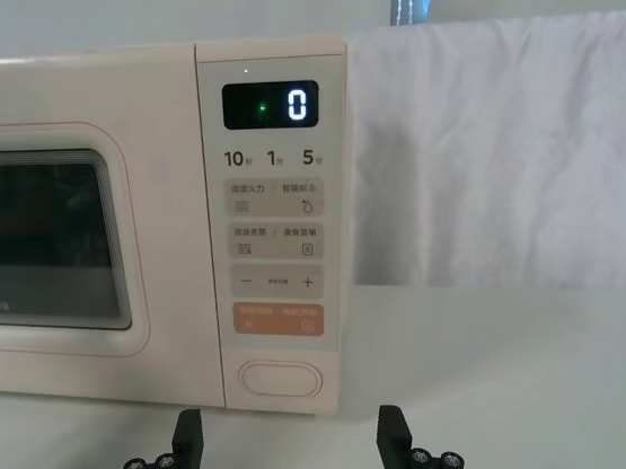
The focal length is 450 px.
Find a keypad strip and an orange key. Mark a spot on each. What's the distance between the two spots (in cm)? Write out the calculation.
Keypad strip: at (272, 226), depth: about 26.8 cm
Orange key: at (279, 319), depth: about 29.0 cm
Offset across the image: about 5.9 cm
Depth offset = 29.0 - 26.8 = 2.2 cm
Distance = sqrt(offset across the image^2 + depth offset^2) = sqrt(5.9^2 + 2.2^2) = 6.3 cm
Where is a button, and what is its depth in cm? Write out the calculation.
Location: (281, 375)
Edge pixels: (239, 377), (321, 380)
Apparent span = sqrt((321 - 239)^2 + (380 - 377)^2) = 82 px
Real span: about 5.7 cm
Distance from the camera = focal length * real span / apparent span = 450 * 5.7 / 82 = 31.3 cm
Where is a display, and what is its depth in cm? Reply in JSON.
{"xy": [270, 105], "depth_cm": 24.2}
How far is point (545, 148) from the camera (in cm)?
56.0
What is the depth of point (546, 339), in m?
0.42
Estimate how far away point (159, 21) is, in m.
0.70
